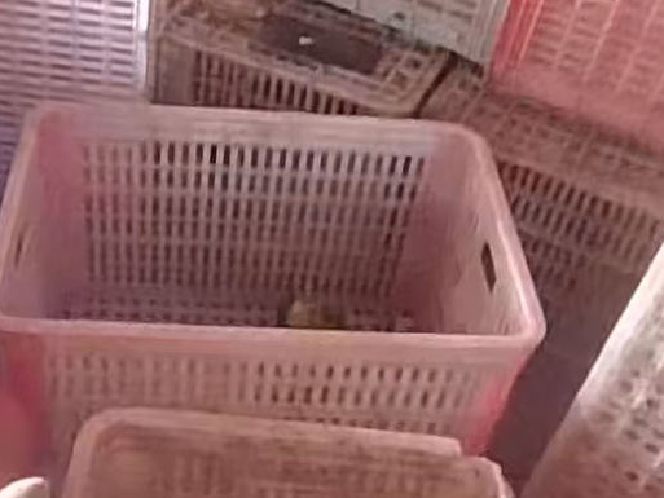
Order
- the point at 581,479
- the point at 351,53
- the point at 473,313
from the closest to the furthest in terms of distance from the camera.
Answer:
the point at 581,479 → the point at 473,313 → the point at 351,53

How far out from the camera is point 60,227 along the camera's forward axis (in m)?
1.118

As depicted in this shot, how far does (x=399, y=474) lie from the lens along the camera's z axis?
0.792 metres

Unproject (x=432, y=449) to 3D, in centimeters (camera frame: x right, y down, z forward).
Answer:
(8.0, 16.2, 77.0)

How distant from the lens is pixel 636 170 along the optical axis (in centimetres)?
114.0

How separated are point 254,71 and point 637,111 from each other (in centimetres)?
44.1

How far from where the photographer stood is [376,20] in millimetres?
1237

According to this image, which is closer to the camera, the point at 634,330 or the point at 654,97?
the point at 634,330

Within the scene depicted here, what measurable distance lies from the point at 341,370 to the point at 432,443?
0.502 ft

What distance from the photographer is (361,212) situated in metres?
1.185

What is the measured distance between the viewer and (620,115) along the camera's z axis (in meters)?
1.142

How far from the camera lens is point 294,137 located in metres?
1.122

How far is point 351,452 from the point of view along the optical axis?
76.6 cm

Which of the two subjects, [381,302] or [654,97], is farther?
[381,302]

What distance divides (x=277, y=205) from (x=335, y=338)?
1.068 feet

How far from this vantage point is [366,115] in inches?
45.14

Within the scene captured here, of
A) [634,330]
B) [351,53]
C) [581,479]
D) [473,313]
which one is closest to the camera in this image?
[634,330]

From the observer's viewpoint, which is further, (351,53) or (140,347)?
(351,53)

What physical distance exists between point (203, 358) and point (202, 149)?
0.323 m

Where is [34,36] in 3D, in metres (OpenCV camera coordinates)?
(-0.364, -0.258, 1.158)

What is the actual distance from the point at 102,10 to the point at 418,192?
43.3 centimetres

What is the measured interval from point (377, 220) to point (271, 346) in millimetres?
349

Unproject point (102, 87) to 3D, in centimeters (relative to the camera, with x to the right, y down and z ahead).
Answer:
(-28.9, -20.2, 119.7)
